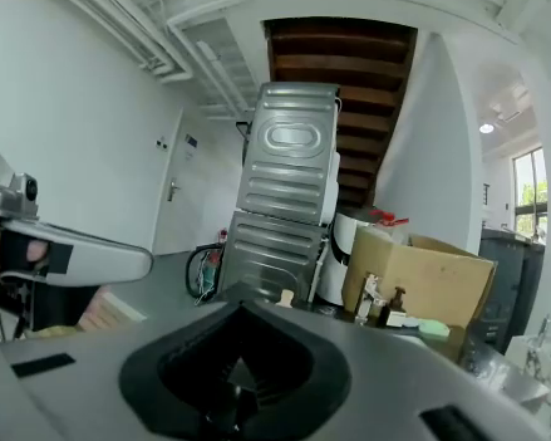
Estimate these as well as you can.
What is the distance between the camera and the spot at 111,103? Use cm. That's 120.1 cm.
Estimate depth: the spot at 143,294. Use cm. 143.6 cm or so.
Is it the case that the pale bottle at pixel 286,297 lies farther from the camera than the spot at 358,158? no
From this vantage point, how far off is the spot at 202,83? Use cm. It's roughly 197.0 cm from the lens.
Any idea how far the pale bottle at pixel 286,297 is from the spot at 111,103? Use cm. 217.4 cm
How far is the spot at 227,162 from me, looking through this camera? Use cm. It's 359.7 cm away.
